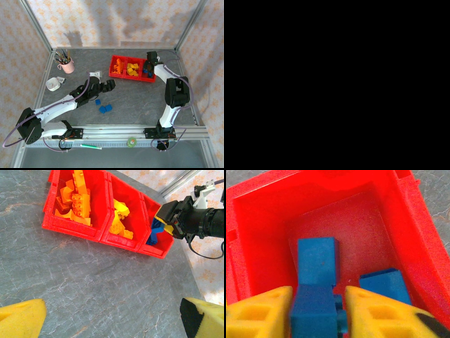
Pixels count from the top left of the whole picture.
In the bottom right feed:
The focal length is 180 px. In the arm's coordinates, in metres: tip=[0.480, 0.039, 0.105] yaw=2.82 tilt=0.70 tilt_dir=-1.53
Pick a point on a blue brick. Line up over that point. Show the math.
Blue brick: at (312, 313)
Going straight down, the gripper lands at: (319, 294)
Offset right in the picture: about 0.003 m
Offset up in the picture: about -0.004 m
Picture right, in the arm's axes = (cos(yaw), sin(yaw)) = (cos(2.82), sin(2.82)) = (-0.949, 0.316)
Picture up, in the arm's axes = (-sin(yaw), cos(yaw)) = (-0.316, -0.949)
Move = offset right * picture right + offset up * picture up = 0.003 * (-0.949, 0.316) + (-0.004) * (-0.316, -0.949) = (-0.002, 0.005) m
Goal = tip + move = (0.480, 0.039) + (-0.002, 0.005) = (0.478, 0.044) m
Length of the move = sqrt((-0.002)^2 + 0.005^2) = 0.005 m
Lined up before moving (within 0.02 m)? 0.005 < 0.02, so yes
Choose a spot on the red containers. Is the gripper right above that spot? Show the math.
Red containers: at (308, 174)
Going straight down, the gripper lands at: (319, 294)
Offset right in the picture: about -0.010 m
Offset up in the picture: about 0.075 m
Picture right, in the arm's axes = (cos(yaw), sin(yaw)) = (cos(2.82), sin(2.82)) = (-0.949, 0.316)
Picture up, in the arm's axes = (-sin(yaw), cos(yaw)) = (-0.316, -0.949)
Move = offset right * picture right + offset up * picture up = -0.010 * (-0.949, 0.316) + 0.075 * (-0.316, -0.949) = (-0.014, -0.074) m
Goal = tip + move = (0.480, 0.039) + (-0.014, -0.074) = (0.466, -0.035) m
Length of the move = sqrt((-0.014)^2 + (-0.074)^2) = 0.075 m
Lined up (within 0.02 m)? 0.075 >= 0.02, so no
